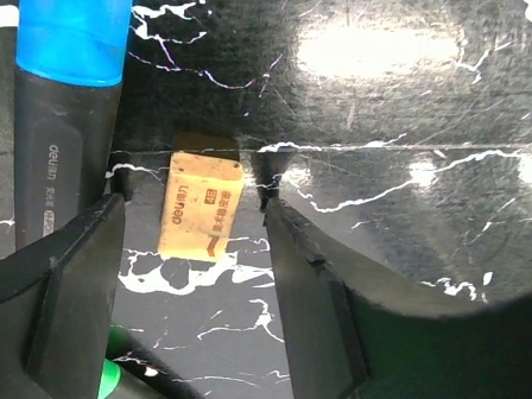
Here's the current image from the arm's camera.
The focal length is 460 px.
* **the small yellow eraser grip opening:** 2.1 centimeters
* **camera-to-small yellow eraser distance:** 13.7 centimeters
